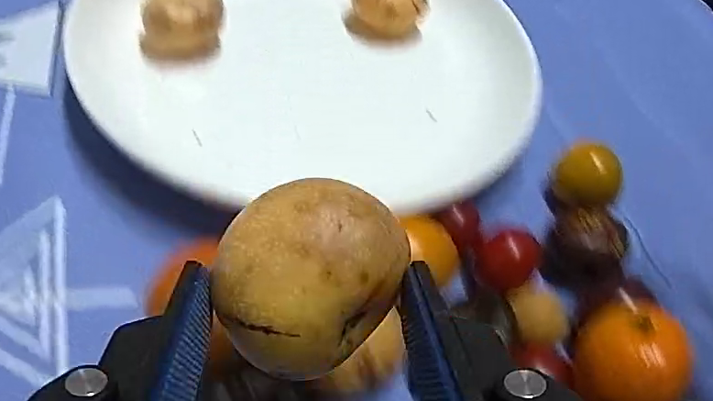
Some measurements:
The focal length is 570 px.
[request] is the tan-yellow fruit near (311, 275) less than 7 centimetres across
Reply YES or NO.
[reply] YES.
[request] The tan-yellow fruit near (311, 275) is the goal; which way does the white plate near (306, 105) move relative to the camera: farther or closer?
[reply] Closer.
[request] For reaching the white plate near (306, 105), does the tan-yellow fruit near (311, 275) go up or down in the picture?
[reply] Up.
